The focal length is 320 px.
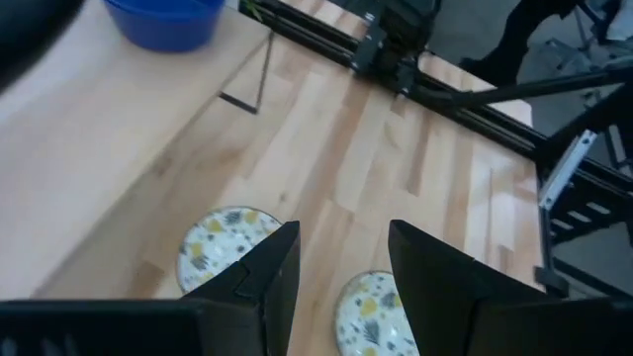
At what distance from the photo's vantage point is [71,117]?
0.258 metres

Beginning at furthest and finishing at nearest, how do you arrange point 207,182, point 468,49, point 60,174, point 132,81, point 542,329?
point 468,49
point 207,182
point 132,81
point 60,174
point 542,329

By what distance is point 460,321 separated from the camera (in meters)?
0.064

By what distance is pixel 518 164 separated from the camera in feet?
2.088

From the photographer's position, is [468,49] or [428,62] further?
[468,49]

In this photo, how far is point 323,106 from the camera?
1.847ft

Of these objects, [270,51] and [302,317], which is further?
[270,51]

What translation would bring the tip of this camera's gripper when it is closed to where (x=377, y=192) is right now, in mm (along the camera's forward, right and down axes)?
(388, 81, -1)

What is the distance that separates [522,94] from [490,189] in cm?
17.6

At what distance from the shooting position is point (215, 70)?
1.080ft

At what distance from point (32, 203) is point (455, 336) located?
272 millimetres

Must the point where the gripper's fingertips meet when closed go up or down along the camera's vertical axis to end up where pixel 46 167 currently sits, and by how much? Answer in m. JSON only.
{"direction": "up", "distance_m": 0.029}

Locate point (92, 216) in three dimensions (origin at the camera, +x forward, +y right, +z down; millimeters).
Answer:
(224, -160, 25)

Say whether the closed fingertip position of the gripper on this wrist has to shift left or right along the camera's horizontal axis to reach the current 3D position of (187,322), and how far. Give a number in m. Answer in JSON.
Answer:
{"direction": "left", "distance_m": 0.025}

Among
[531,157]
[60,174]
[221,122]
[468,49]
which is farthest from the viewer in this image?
[468,49]

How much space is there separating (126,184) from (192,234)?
10.6 centimetres

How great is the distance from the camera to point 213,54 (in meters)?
0.340

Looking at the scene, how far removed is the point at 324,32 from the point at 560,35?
3608 millimetres

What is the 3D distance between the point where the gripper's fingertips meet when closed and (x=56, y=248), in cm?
20.8

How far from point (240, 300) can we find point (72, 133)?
0.273 metres

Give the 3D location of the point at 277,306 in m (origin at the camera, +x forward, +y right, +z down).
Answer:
(0.070, -0.009, 0.027)

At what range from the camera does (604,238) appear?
1.952 m

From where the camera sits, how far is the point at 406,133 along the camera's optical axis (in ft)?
1.930

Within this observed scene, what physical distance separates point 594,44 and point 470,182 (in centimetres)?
321.6

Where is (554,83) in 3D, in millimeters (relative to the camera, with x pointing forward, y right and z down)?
(531, 395, -163)

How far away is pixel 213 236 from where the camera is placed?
361 millimetres
